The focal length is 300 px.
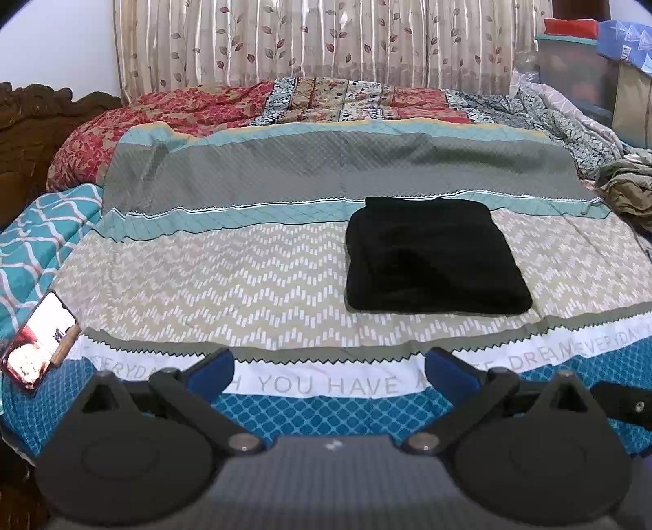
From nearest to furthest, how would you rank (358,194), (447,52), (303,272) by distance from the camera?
(303,272)
(358,194)
(447,52)

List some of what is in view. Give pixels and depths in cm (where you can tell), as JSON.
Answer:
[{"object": "bed", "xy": [244, 278], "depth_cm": 39.0}, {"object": "phone", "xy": [38, 340]}]

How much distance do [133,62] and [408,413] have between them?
65.55 inches

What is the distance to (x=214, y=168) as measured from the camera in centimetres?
64.6

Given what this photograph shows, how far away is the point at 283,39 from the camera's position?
97.3 centimetres

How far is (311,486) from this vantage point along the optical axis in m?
0.05

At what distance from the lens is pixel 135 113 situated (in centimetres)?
73.9

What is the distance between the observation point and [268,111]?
0.88 meters

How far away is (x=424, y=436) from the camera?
0.06 m

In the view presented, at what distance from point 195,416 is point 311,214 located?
485 millimetres

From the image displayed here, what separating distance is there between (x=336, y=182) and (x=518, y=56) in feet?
4.17

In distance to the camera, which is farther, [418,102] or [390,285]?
[418,102]

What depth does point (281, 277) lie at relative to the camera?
393mm

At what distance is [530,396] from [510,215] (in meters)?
0.48

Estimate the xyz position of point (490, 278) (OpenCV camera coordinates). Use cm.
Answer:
(17.4, 0.0, 30.3)

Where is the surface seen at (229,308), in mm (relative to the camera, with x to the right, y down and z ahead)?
(-124, 36, 349)

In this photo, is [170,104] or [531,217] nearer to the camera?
[531,217]

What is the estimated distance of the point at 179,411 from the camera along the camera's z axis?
0.07 metres
